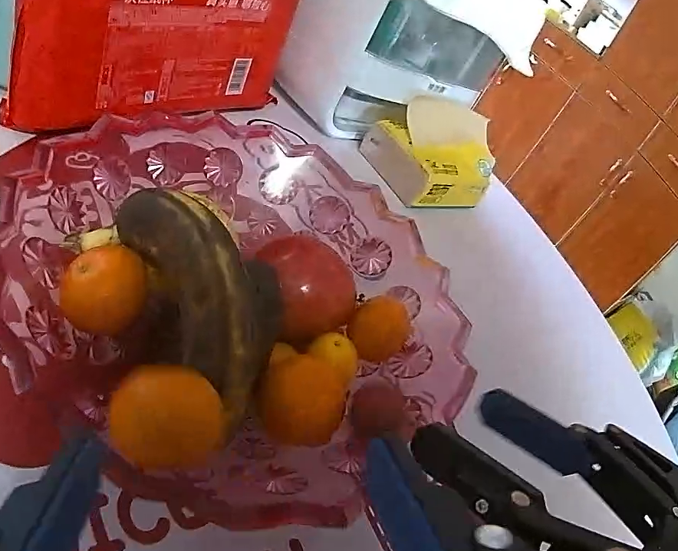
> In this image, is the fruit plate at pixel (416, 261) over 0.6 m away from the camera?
No.
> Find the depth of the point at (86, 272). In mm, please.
191 mm.
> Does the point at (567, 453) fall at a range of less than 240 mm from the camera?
Yes.
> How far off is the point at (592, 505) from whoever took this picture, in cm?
35.5 cm.
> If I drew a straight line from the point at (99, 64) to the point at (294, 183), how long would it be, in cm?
18.3 cm.
